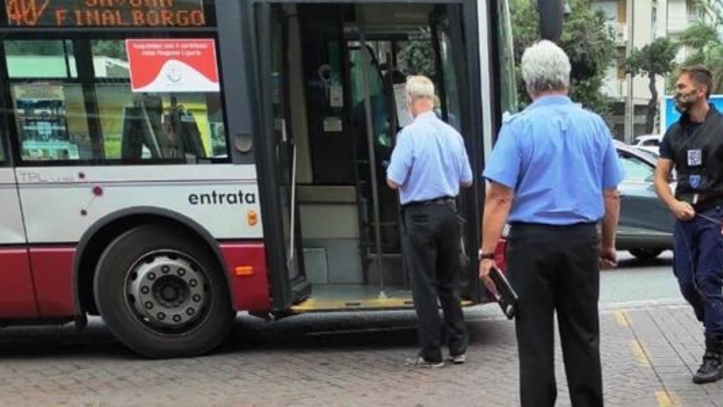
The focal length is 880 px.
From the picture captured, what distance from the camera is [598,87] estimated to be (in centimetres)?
4220

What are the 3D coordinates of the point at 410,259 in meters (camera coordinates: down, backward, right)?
(0.38, -5.97, 0.33)

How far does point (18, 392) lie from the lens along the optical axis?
5664 mm

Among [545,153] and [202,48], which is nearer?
[545,153]

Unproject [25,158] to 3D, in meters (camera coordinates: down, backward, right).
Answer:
(-0.32, -6.20, -2.38)

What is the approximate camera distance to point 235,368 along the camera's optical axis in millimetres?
6211

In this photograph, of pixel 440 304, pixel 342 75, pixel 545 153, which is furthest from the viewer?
pixel 342 75

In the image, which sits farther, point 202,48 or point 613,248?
point 202,48

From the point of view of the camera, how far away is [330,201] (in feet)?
23.8

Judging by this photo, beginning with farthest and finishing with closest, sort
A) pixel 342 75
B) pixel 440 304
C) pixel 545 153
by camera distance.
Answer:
1. pixel 342 75
2. pixel 440 304
3. pixel 545 153

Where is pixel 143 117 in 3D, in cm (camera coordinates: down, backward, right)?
(-61, -627, -156)

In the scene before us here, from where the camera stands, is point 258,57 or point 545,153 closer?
point 545,153

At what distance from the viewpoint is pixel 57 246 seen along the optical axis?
6.24 m

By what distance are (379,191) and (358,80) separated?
926 millimetres

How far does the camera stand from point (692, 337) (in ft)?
22.5

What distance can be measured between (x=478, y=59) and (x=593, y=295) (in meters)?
2.63

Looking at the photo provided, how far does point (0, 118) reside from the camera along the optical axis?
618cm

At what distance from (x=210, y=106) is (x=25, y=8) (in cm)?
143

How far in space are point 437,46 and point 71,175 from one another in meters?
2.90

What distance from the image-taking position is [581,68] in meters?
39.3

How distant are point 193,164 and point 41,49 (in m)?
1.32

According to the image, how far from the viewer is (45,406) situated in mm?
5319

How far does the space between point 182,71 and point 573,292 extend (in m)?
3.37
